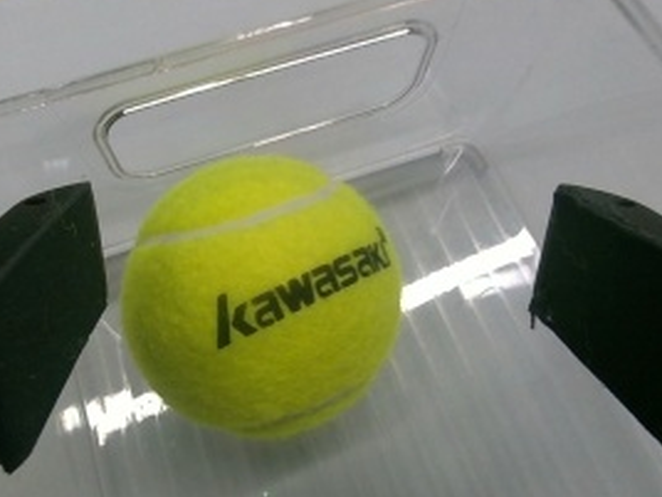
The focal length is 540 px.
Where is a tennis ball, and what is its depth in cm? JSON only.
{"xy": [260, 293], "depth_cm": 10.3}
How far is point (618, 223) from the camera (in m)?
0.08
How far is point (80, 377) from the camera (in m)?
0.15
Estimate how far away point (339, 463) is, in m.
0.14
